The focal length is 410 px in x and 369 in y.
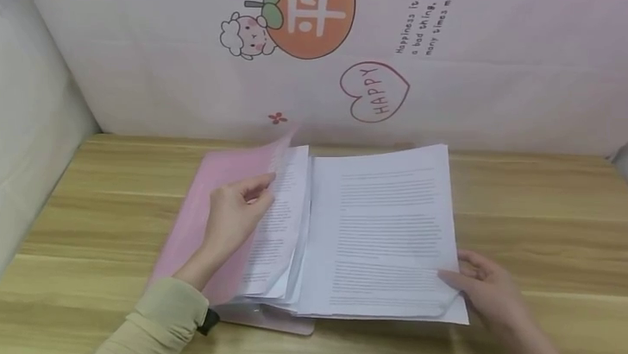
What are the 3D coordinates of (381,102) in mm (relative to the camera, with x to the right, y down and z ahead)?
(112, -140, 711)

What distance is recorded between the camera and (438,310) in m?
0.508

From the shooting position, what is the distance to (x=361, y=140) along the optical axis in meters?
0.805

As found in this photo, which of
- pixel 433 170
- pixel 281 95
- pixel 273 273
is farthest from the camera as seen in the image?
pixel 281 95

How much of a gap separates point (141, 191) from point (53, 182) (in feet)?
0.556

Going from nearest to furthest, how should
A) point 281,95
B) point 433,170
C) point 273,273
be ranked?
point 273,273, point 433,170, point 281,95

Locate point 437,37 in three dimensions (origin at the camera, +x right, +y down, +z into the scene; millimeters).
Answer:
(175, -224, 606)

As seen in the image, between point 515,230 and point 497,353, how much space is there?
0.700ft

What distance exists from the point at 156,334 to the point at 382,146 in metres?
0.561

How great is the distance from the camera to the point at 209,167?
2.314 feet

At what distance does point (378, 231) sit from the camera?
0.625 m

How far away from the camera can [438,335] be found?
57.9 cm

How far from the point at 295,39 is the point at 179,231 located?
37.8 centimetres

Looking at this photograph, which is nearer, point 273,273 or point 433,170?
point 273,273

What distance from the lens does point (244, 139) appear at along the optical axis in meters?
0.792

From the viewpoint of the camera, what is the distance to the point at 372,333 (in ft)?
1.853

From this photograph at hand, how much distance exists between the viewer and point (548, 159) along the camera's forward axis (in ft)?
2.748

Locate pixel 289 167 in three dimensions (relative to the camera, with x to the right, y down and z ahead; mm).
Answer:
(-42, -18, 676)

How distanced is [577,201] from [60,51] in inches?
35.67

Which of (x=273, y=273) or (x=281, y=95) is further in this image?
(x=281, y=95)

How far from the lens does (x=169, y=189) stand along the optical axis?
0.697 m

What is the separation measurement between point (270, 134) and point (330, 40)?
9.41 inches
